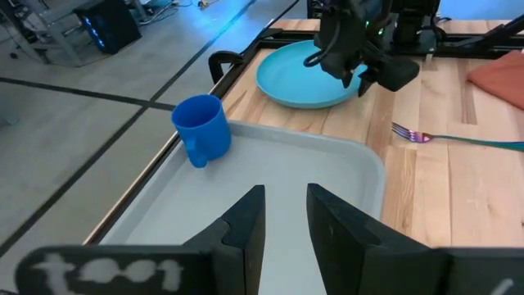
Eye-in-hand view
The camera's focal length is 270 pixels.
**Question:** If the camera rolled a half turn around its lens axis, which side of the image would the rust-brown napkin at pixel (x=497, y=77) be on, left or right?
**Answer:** left

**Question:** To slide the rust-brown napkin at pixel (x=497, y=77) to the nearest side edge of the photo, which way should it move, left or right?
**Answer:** right

